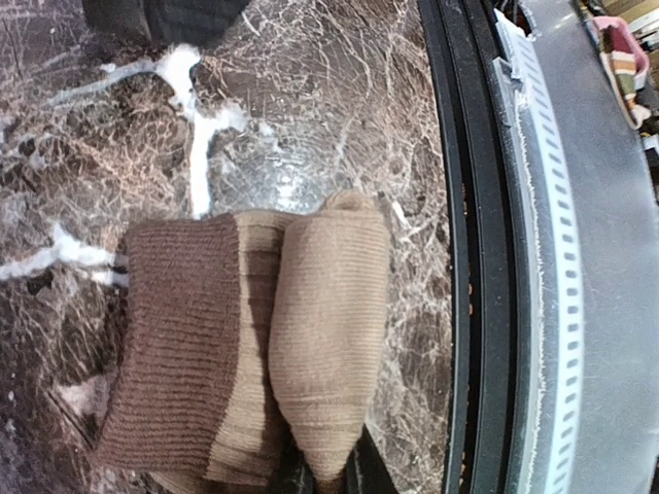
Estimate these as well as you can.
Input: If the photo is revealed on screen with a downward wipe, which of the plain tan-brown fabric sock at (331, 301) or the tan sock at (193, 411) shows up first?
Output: the plain tan-brown fabric sock
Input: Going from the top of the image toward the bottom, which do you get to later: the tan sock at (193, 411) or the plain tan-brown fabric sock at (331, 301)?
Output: the tan sock
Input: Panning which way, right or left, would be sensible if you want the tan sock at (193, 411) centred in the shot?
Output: left
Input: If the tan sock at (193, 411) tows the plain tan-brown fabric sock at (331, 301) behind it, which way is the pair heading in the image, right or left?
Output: left
